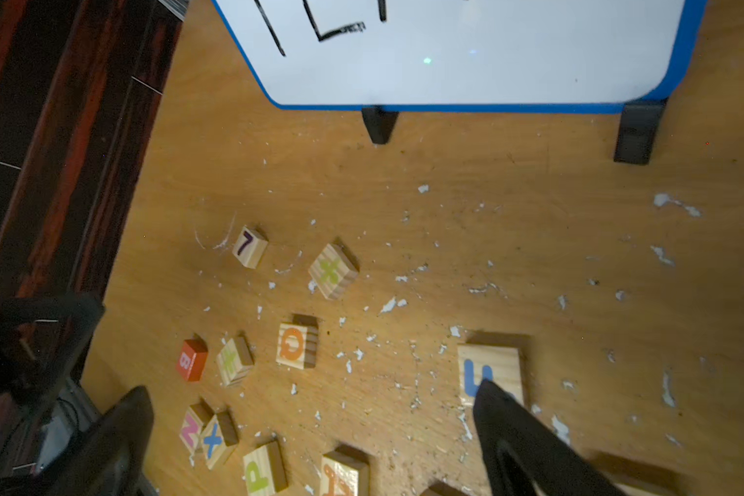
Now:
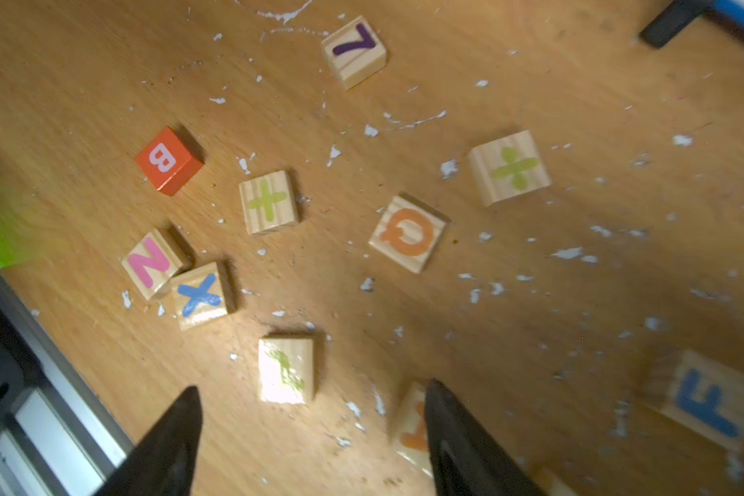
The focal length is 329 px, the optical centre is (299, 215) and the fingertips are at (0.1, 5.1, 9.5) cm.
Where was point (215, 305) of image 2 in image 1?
[220, 443]
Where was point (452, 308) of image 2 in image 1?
[340, 382]
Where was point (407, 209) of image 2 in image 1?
[287, 329]
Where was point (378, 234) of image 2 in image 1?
[279, 353]
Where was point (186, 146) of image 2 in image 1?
[193, 347]
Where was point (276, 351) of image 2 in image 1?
[250, 462]
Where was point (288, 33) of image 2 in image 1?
[226, 251]
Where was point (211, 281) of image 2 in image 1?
[215, 428]
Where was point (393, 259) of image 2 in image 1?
[291, 365]
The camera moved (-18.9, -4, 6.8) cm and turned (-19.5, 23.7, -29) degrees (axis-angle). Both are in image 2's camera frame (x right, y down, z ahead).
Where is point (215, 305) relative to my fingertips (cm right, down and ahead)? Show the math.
Same point in image 1: (220, 443)
Lens distortion: small
Without the rotation = (220, 443) rotated by (19.5, -23.7, 29) degrees = (-13, 239)
Shift in x = -13 - 215 = -228 px
Pixels from centre = -13 - 299 = -312 px
Depth = (focal length * move right - pixels from centre * move ahead) / shift = (329 * (-18.9) - (-312) * 6.8) / (-228) = (-6218.1 - (-2121.6)) / (-228) = -4096.5 / (-228) = 18.0 cm
Right of the camera ~ -4.6 cm
Down from the camera ~ 4.6 cm
From the fingertips = (right, down, depth) - fingertips = (-4.6, 4.6, 18.0) - (0.1, 5.1, 9.5) = (-4.7, -0.5, 8.5) cm
Between the fingers? no
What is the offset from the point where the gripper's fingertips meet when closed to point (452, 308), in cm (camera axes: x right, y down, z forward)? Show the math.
Same point in image 1: (340, 382)
Lens distortion: small
Without the rotation = (340, 382) rotated by (19.5, -23.7, 29) degrees = (150, 233)
Shift in x = 150 - 452 = -302 px
Pixels from centre = 150 - 299 = -149 px
Depth = (focal length * move right - pixels from centre * move ahead) / shift = (329 * (-18.9) - (-149) * 6.8) / (-302) = (-6218.1 - (-1013.2)) / (-302) = -5204.9 / (-302) = 17.2 cm
Right of the camera ~ 8.0 cm
Down from the camera ~ 4.6 cm
From the fingertips = (right, down, depth) - fingertips = (8.0, 4.6, 17.2) - (0.1, 5.1, 9.5) = (7.9, -0.5, 7.7) cm
Between the fingers? no
